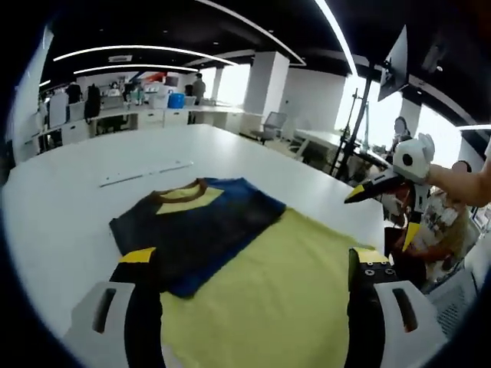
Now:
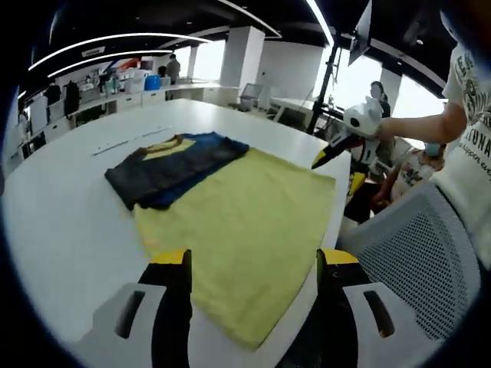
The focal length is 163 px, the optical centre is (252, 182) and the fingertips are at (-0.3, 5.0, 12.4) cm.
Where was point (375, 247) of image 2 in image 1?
out of view
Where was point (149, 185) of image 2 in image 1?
[165, 259]
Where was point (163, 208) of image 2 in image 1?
[186, 297]
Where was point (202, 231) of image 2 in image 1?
[238, 337]
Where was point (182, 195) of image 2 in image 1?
[209, 278]
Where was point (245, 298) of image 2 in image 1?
out of view
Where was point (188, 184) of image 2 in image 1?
[216, 263]
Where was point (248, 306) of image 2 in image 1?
out of view
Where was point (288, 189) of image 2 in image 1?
[330, 268]
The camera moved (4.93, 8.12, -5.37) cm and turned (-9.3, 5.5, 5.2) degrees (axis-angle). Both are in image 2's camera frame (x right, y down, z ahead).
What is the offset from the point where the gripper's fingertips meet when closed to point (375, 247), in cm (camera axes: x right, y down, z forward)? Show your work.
In image 1: out of view, so can't triangulate
Estimated depth: about 15.4 cm
Right of the camera: about 16.0 cm
Down from the camera: about 8.5 cm
From the fingertips = (right, down, depth) - fingertips = (16.0, 8.5, 15.4) - (-0.3, 5.0, 12.4) = (16.3, 3.5, 3.0) cm
Between the fingers? no
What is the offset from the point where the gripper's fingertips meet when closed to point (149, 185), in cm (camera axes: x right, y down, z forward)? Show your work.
In image 1: (165, 259)
Lens distortion: too large to triangulate
Estimated depth: about 23.6 cm
Right of the camera: about -17.5 cm
Down from the camera: about 0.5 cm
From the fingertips = (right, down, depth) - fingertips = (-17.5, 0.5, 23.6) - (-0.3, 5.0, 12.4) = (-17.2, -4.5, 11.2) cm
Between the fingers? no
